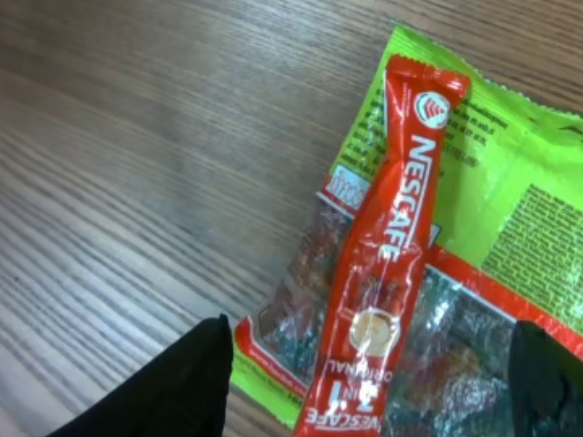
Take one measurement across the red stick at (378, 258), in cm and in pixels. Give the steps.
Physical size ≈ 3.1 cm
Opposite edges: (343, 249), (425, 270)
Size in the image = √((425 - 343)² + (270 - 249)²) = 85 px
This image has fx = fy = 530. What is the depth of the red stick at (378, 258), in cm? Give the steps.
Distance from the camera = focal length × physical size / size in the image = 530 × 3.1 / 85 = 19.3 cm
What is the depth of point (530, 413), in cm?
8.2
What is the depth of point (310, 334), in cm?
19.9
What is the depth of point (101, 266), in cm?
26.2
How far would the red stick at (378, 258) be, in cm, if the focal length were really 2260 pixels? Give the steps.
Distance from the camera = focal length × physical size / size in the image = 2260 × 3.1 / 85 = 82.4 cm
